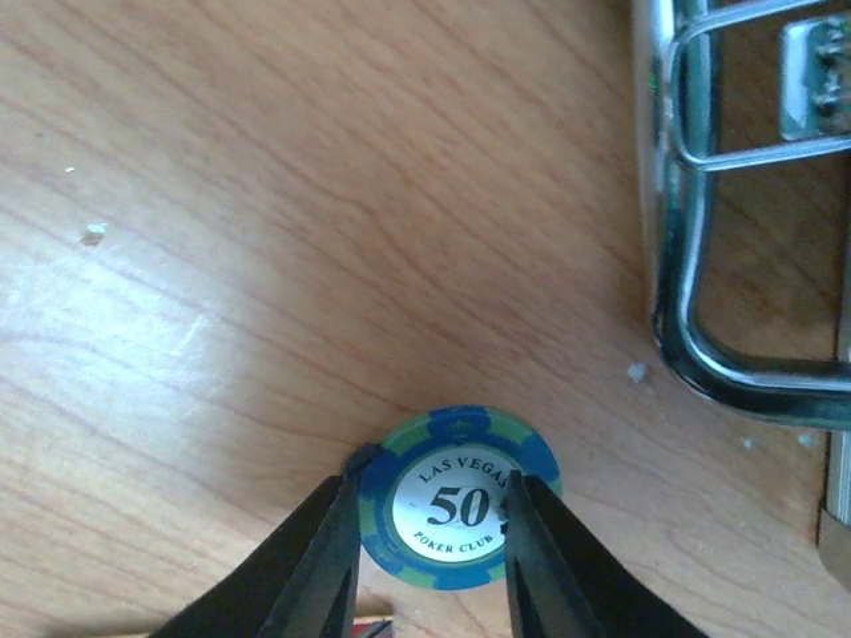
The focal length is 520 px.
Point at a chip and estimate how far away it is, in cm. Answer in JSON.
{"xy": [432, 491], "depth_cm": 9.6}
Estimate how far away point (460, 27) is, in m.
0.08
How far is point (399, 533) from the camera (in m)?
0.10
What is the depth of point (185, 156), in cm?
7.7
